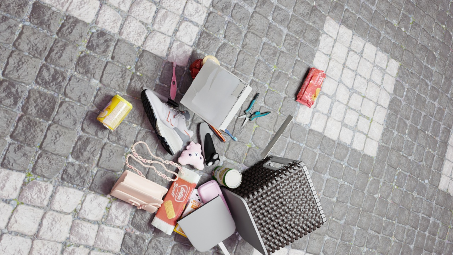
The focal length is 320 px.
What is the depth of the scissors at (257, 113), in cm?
126.4
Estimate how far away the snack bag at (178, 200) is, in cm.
111.1
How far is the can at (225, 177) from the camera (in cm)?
115.9
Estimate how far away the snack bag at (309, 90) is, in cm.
134.4
